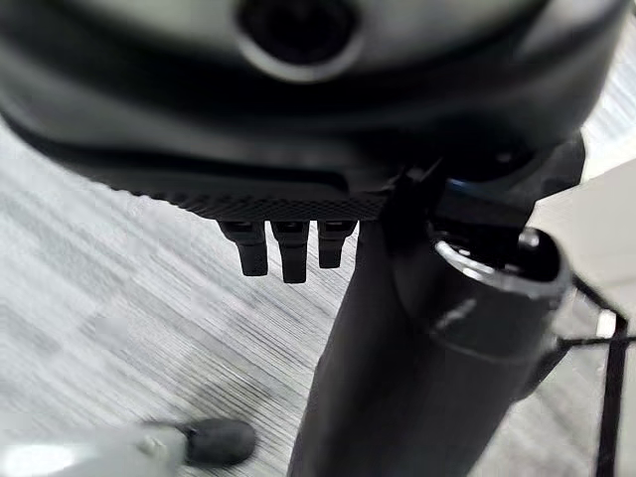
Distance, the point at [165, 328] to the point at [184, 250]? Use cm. Best guess: 13.6cm.
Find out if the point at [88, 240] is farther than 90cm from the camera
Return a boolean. False
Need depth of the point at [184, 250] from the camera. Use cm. Depth: 54.2cm.
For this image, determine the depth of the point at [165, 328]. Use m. It's about 0.510m away.
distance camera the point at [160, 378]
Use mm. Somewhere near 494mm.
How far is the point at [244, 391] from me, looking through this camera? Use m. Estimated at 0.524m.
